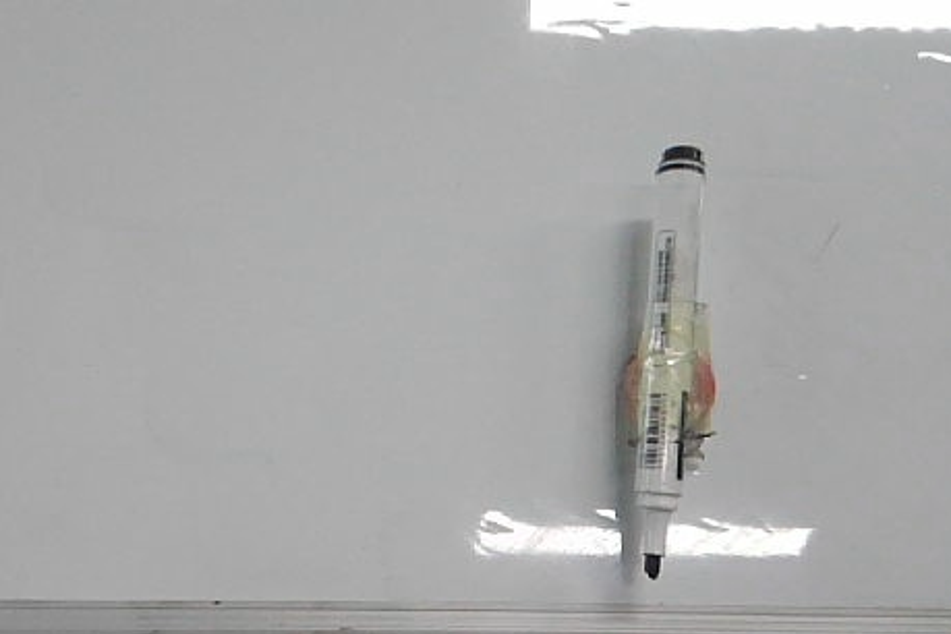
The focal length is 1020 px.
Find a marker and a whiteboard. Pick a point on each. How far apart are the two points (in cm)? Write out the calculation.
Marker: pixel (666, 446), depth ≈ 31.0 cm
Whiteboard: pixel (187, 299), depth ≈ 33.8 cm
Gap in the image plane ≈ 16.0 cm
Depth gap = 33.8 - 31.0 = 2.8 cm
Straight-line distance = √(gap in the image plane² + depth gap²) = √(16.0² + 2.8²) = 16.2 cm
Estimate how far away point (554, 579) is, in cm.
32.7
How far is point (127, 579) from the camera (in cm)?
32.0
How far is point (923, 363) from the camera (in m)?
0.344
